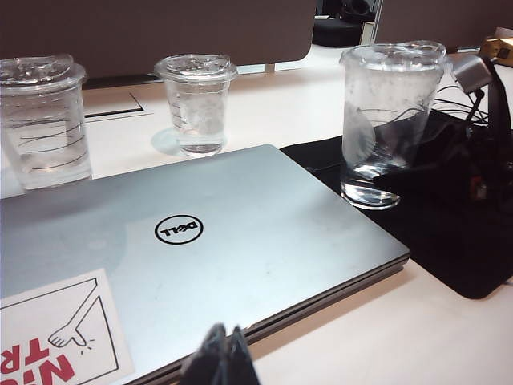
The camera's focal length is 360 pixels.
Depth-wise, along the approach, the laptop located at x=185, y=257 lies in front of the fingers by 0.16 m.
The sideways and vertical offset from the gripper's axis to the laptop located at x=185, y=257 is 0.05 m to the left and 0.11 m down.
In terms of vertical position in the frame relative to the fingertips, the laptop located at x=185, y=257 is further up.
